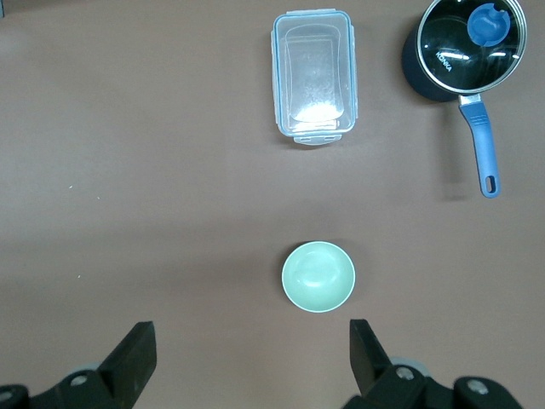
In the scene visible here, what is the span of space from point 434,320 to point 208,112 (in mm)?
611

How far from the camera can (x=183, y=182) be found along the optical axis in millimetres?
647

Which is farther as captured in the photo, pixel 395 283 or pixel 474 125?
pixel 395 283

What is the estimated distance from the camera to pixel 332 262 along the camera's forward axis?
63.9 centimetres

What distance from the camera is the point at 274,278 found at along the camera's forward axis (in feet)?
2.162

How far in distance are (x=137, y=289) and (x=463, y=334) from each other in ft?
2.182

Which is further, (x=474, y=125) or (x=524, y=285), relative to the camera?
(x=524, y=285)

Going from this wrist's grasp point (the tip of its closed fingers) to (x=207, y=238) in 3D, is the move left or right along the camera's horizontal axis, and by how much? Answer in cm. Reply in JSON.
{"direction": "left", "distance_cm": 12.3}

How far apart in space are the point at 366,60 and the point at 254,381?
0.672 m

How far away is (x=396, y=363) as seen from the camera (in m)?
0.666

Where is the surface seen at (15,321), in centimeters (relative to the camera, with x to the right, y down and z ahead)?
(-54.0, 24.2, 68.1)

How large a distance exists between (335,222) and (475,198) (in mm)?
273

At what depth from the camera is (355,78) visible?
0.594 meters

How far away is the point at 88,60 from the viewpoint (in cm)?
63.1

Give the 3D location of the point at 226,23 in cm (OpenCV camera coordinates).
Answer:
(-9.0, -34.4, 61.7)

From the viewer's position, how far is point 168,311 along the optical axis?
2.189ft

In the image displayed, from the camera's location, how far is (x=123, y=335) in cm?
67.4

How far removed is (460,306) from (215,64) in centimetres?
67.6

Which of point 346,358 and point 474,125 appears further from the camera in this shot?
point 346,358

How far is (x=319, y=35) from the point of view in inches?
23.44

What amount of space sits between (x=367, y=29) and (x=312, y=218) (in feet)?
1.218

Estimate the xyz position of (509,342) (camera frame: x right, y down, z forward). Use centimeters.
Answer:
(47.2, 27.5, 65.5)

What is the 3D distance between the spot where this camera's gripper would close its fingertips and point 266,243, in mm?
493

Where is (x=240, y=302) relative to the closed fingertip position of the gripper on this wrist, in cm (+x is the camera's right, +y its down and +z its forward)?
(-5.8, 13.4, 50.0)

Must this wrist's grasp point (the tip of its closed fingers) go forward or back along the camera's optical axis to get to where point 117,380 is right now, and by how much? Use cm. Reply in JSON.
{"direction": "back", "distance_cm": 5.0}
